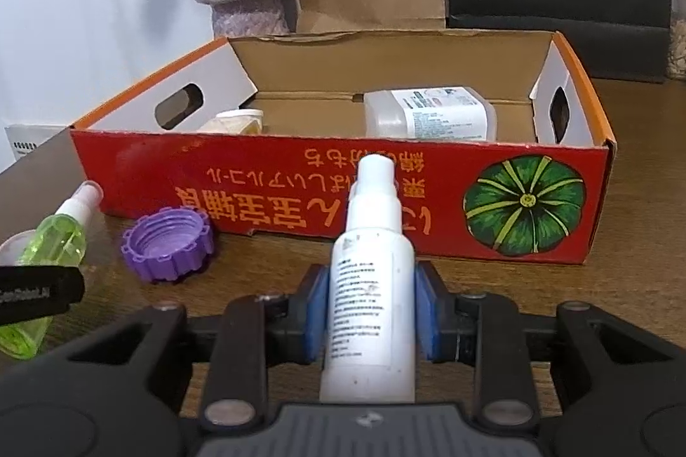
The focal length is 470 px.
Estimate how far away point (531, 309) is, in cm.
20.6
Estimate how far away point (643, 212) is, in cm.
26.1
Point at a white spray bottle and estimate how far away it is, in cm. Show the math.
Location: (371, 304)
Edge pixels: (330, 278), (414, 280)
Size in the image = sqrt((414 - 330)**2 + (280 - 278)**2) = 84 px
Real size ~ 2.4 cm
Depth = focal length * real size / size in the image = 470 * 2.4 / 84 = 13.4 cm
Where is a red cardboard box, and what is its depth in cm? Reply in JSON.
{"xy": [523, 195], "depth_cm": 21.4}
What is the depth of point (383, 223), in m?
0.15
